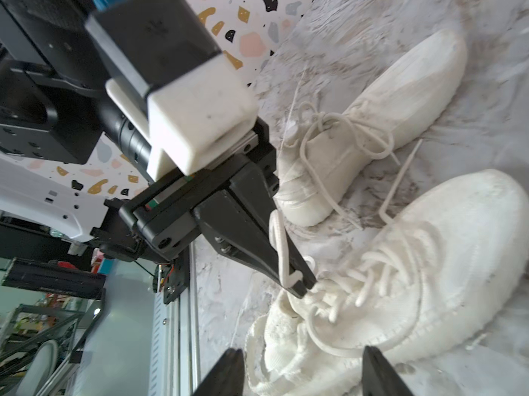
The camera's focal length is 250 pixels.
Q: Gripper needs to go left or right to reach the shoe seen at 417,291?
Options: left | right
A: right
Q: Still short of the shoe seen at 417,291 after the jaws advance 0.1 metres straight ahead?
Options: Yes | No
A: No
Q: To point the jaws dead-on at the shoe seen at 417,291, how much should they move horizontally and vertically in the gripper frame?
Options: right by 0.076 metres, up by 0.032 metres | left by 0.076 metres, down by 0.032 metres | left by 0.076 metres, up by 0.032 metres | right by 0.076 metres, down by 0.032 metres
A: right by 0.076 metres, down by 0.032 metres
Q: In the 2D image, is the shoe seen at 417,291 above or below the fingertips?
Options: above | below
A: above
